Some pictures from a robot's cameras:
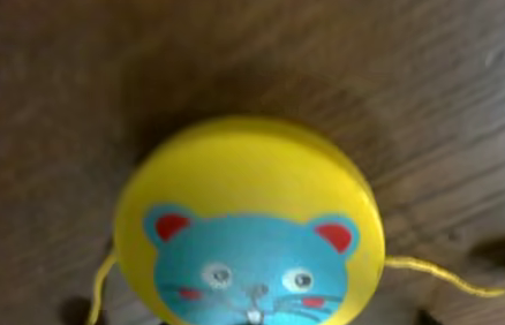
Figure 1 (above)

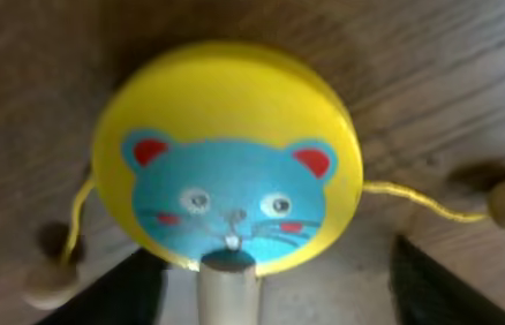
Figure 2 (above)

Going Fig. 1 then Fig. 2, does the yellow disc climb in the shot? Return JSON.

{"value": "yes"}

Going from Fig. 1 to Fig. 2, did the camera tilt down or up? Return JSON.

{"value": "down"}

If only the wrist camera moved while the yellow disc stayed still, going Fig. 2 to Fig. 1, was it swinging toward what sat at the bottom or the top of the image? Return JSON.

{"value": "the top"}

